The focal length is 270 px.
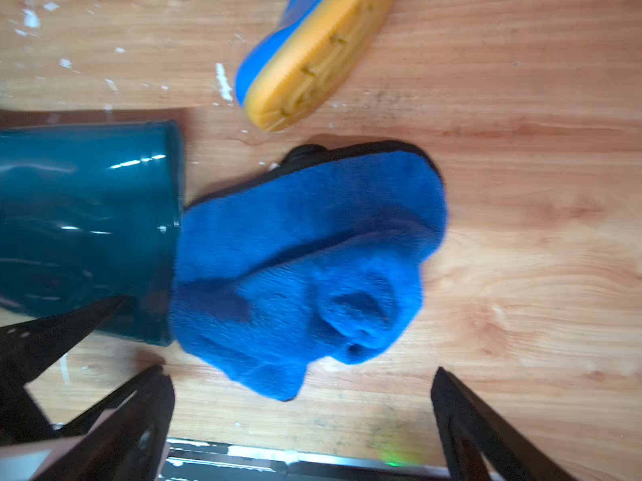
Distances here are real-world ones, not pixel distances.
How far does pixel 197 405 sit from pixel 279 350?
13.8cm

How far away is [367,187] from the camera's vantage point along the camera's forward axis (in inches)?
7.55

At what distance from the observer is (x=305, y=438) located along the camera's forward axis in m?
0.241

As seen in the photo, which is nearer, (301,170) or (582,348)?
(301,170)

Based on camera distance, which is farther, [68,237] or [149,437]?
[68,237]

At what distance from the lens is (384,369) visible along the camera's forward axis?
0.230 meters

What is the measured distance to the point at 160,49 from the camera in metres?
0.210

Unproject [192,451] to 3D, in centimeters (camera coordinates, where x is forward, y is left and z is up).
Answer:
(25.0, 12.1, -18.5)

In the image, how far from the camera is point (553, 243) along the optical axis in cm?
21.3

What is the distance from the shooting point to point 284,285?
0.559 feet

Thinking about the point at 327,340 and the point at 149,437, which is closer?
the point at 149,437

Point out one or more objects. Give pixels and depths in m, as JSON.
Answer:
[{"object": "wood floor", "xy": [553, 207], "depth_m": 0.210}, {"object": "fuzzy blue cloth", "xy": [303, 257], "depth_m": 0.177}, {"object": "glossy teal boot", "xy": [53, 216], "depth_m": 0.194}]

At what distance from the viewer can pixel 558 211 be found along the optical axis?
210 millimetres

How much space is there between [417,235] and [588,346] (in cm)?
16.4

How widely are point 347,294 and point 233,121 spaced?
155 millimetres

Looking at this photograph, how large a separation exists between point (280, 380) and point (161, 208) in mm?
148

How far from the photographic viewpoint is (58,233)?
0.197m

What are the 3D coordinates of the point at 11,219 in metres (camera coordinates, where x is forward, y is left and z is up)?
(0.191, 0.235, 0.015)
